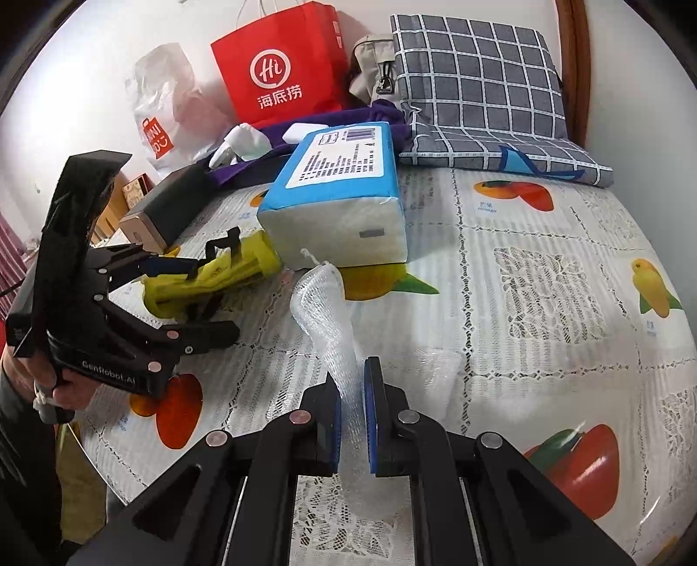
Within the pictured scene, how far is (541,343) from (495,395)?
0.04 metres

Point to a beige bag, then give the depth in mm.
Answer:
(375,65), 337 mm

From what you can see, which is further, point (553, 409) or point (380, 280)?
point (380, 280)

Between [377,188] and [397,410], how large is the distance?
0.381ft

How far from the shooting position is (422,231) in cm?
19.7

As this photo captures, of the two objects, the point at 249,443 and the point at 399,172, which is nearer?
the point at 249,443

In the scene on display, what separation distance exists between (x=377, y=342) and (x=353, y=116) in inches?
16.53

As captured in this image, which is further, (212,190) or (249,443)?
(212,190)

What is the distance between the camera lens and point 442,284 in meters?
0.16

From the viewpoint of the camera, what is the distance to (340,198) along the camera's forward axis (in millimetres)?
144

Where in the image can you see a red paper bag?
(283, 65)

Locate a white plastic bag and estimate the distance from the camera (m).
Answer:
(170, 109), 0.339 m

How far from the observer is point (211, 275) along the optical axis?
15.5 centimetres

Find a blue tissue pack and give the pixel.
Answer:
[344, 195]

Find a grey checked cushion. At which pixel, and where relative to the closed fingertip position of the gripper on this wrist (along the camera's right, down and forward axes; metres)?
[479,86], offset (0.182, -0.343, 0.142)

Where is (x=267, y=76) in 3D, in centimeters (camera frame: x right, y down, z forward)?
(-16.2, -41.0, 35.8)

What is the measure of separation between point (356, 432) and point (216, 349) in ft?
0.38

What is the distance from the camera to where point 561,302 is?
5.28 inches

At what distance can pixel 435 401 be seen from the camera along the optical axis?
0.387ft

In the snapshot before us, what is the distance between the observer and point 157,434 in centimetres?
12.5

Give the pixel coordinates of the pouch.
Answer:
(217, 274)

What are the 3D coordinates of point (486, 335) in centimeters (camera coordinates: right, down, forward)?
(7.2, 2.2, 13.3)

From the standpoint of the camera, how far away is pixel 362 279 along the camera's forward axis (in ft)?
0.58
